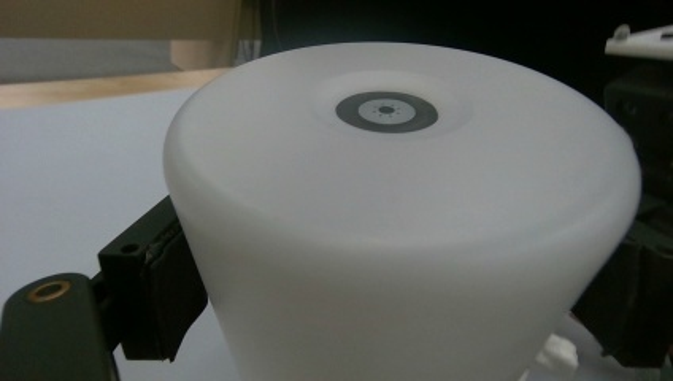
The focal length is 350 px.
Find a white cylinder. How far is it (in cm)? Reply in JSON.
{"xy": [405, 238], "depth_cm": 4.3}
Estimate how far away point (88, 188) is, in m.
0.248
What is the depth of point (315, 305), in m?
0.047
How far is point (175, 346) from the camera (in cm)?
7.6
